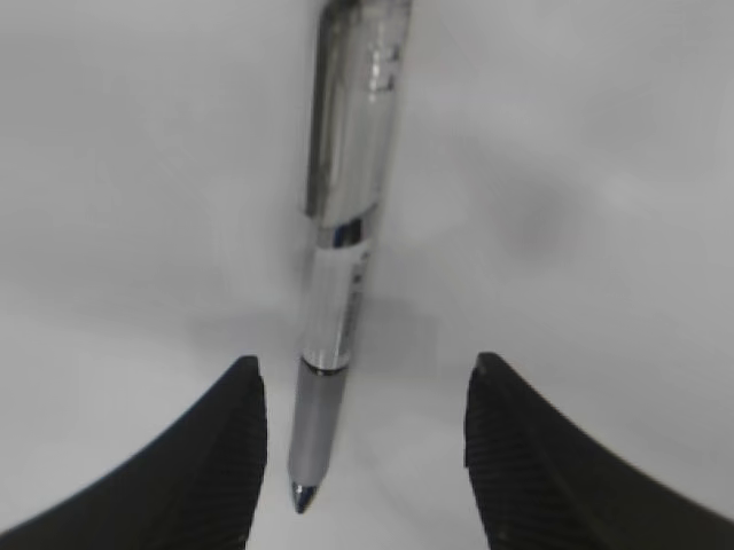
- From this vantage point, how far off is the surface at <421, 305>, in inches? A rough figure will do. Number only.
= 6
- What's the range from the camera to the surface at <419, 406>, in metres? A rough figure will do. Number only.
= 0.16
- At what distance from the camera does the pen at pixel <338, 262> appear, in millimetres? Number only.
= 126
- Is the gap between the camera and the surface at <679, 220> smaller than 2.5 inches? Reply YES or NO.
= NO
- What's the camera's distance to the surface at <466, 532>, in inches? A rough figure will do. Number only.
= 7
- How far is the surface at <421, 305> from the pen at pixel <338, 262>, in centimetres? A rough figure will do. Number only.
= 3
